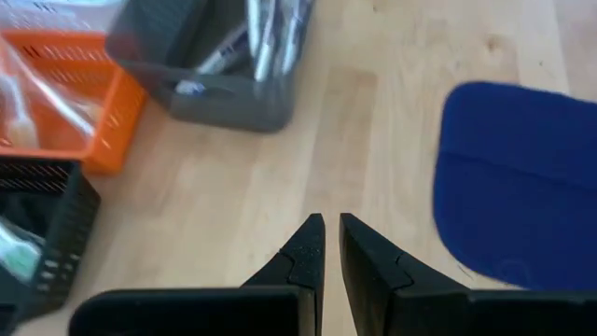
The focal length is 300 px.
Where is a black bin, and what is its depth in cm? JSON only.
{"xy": [44, 185], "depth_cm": 23.5}
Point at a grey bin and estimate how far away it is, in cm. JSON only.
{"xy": [239, 103], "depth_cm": 22.7}
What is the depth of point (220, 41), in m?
0.317
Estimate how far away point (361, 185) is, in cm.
25.3
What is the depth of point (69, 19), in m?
0.231
